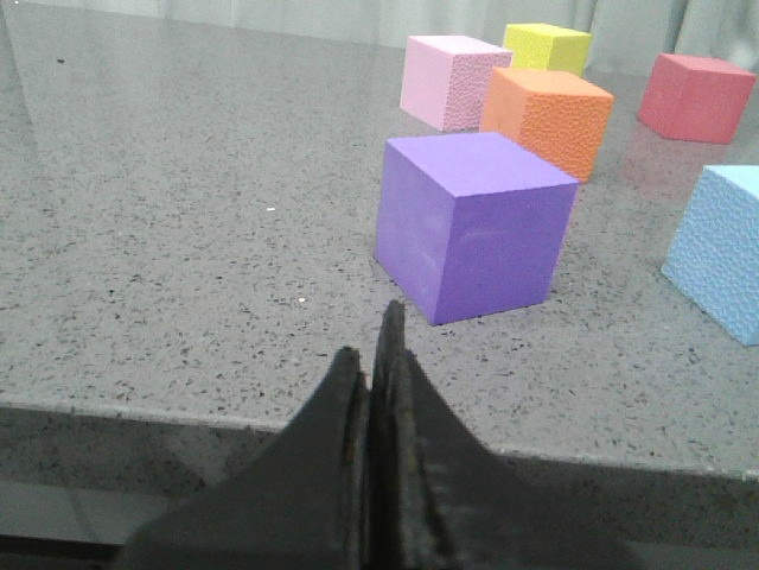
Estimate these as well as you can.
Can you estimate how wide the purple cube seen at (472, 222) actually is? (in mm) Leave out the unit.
82

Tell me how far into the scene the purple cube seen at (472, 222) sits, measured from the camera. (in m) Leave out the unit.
0.220

